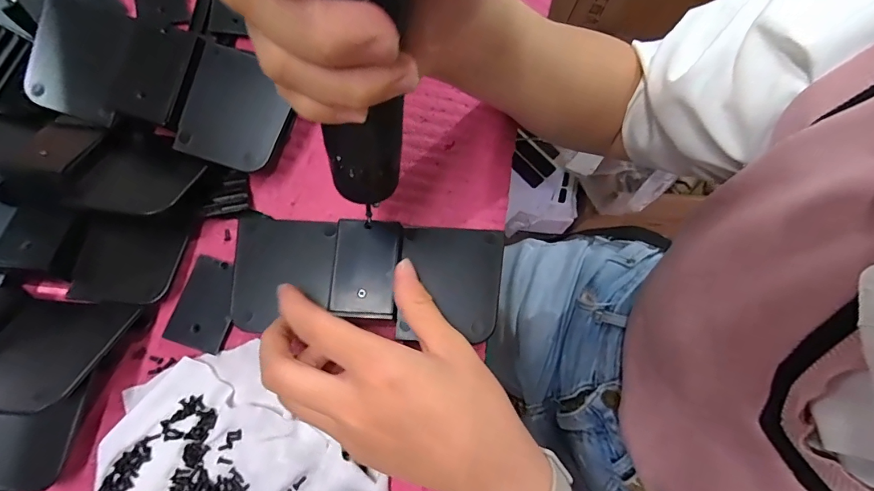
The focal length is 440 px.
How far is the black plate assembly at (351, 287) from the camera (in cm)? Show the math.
Endpoints: (234, 272), (499, 287)
Physical size ≈ 16.2 cm
Size in the image = √((499 - 234)² + (287 - 272)²) = 265 px
Depth = focal length · physical size / size in the image = 440 · 16.2 / 265 = 26.9 cm
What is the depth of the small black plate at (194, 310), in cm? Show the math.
Endpoints: (226, 262), (189, 347)
Physical size ≈ 5.8 cm
Size in the image = √((226 - 189)² + (347 - 262)²) = 93 px
Depth = focal length · physical size / size in the image = 440 · 5.8 / 93 = 27.4 cm
